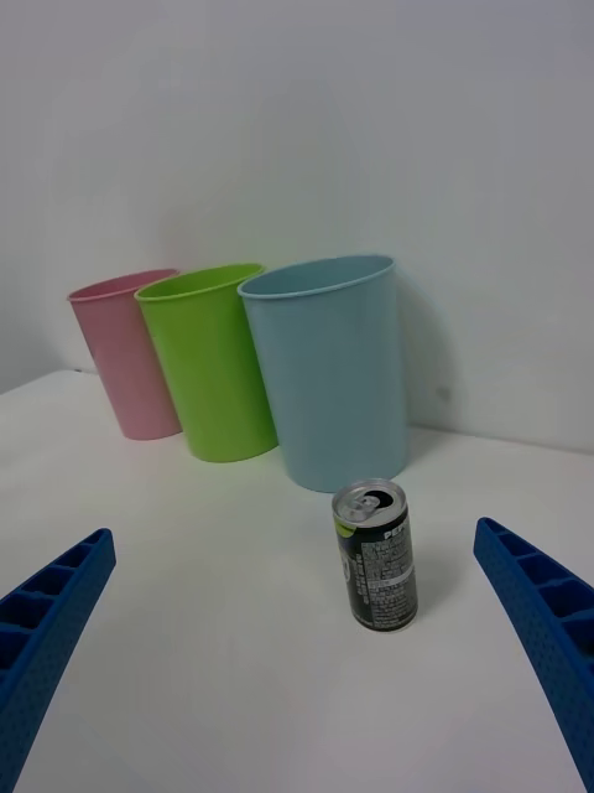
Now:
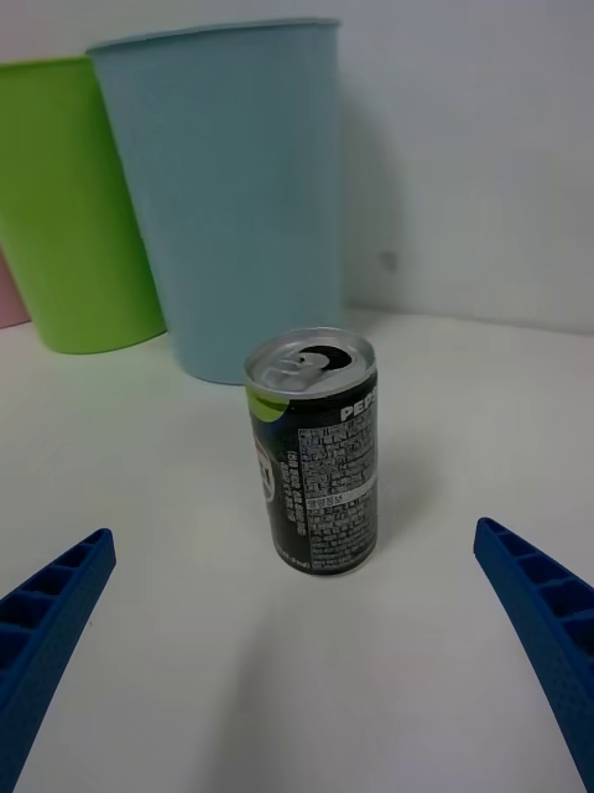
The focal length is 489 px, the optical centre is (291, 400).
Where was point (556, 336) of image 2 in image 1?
[577, 457]
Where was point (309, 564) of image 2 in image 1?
[372, 623]
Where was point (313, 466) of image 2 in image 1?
[371, 563]
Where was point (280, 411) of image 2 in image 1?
[351, 532]
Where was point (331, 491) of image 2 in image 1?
[382, 578]
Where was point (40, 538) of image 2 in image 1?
[206, 596]
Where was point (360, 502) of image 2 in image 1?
[401, 585]
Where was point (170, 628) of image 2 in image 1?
[287, 656]
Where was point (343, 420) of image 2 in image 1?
[386, 538]
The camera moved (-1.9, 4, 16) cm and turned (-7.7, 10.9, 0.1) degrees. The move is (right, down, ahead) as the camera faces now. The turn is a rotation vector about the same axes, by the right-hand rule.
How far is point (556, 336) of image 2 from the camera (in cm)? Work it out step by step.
Match in image 1: (577, 457)
Lens distortion: small
Without the rotation = (577, 457) rotated by (7.7, -10.9, -0.1) degrees = (462, 388)
Disparity in x = 462 − 556 = -94 px
Pixels from centre = 462 − 291 = 171 px
Depth = (focal length × move right − pixels from centre × move ahead) / disparity = (489 × (-1.9) − 171 × 16) / (-94) = (-929.1 − 2736) / (-94) = -3665.1 / (-94) = 39.0 cm
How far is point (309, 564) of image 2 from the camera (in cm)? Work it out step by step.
Match in image 1: (372, 623)
Lens distortion: small
Without the rotation = (372, 623) rotated by (7.7, -10.9, -0.1) degrees = (277, 545)
Disparity in x = 277 − 309 = -32 px
Pixels from centre = 277 − 291 = -14 px
Depth = (focal length × move right − pixels from centre × move ahead) / disparity = (489 × (-1.9) − (-14) × 16) / (-32) = (-929.1 − (-224)) / (-32) = -705.1 / (-32) = 22.0 cm
